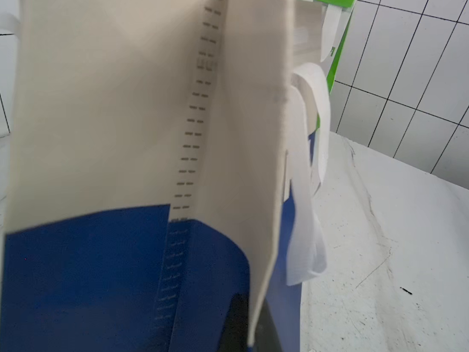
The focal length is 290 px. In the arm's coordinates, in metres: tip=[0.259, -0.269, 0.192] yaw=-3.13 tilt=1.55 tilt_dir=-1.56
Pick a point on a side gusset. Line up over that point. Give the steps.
Side gusset: at (192, 107)
Where the gripper would land: (240, 305)
Gap right in the image ≈ -0.024 m
Gap up in the image ≈ 0.026 m
Image right, in the arm's axes = (cos(yaw), sin(yaw)) = (cos(-3.13), sin(-3.13)) = (-1.000, -0.012)
Image up, in the arm's axes = (-sin(yaw), cos(yaw)) = (0.012, -1.000)
Move = gap right × image right + gap up × image up = -0.024 × (-1.000, -0.012) + 0.026 × (0.012, -1.000) = (0.024, -0.026) m
Goal = tip + move = (0.259, -0.269) + (0.024, -0.026) = (0.283, -0.295) m
Length of the move = √(0.024² + (-0.026)²) = 0.035 m
Lined up already (within 0.02 m)? 0.035 ≥ 0.02, so no
